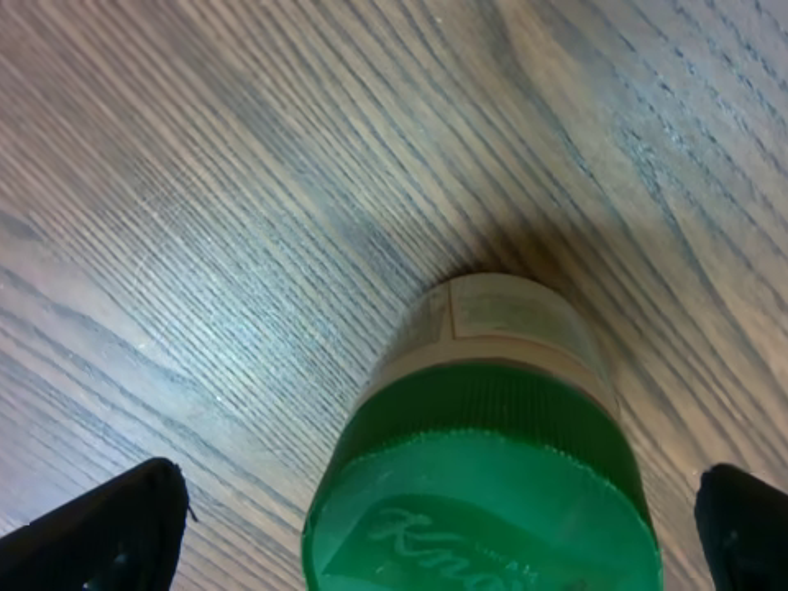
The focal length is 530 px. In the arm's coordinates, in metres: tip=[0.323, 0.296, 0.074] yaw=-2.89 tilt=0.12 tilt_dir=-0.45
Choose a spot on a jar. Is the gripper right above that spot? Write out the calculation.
Jar: at (478, 444)
Spot straight below the gripper: (443, 488)
Offset right in the image ≈ 0.006 m
Offset up in the image ≈ 0.015 m
Image right, in the arm's axes = (cos(yaw), sin(yaw)) = (cos(-2.89), sin(-2.89)) = (-0.969, -0.249)
Image up, in the arm's axes = (-sin(yaw), cos(yaw)) = (0.249, -0.969)
Move = offset right × image right + offset up × image up = 0.006 × (-0.969, -0.249) + 0.015 × (0.249, -0.969) = (-0.002, -0.016) m
Target = tip + move = (0.323, 0.296) + (-0.002, -0.016) = (0.321, 0.280) m
Distance to move = √((-0.002)² + (-0.016)²) = 0.016 m
Lined up (within 0.02 m)? 0.016 < 0.02, so yes
